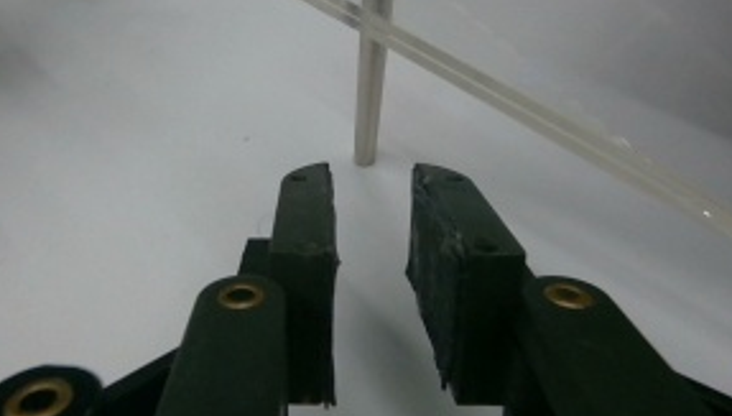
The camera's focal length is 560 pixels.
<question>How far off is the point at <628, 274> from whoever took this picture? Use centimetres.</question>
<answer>13.0 cm</answer>
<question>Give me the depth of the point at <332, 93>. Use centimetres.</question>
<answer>17.0 cm</answer>
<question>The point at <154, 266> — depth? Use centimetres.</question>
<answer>13.9 cm</answer>
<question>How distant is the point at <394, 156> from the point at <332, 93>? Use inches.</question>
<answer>1.3 in</answer>
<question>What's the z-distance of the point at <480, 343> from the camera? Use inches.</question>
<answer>2.7 in</answer>
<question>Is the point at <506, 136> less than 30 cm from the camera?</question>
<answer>yes</answer>
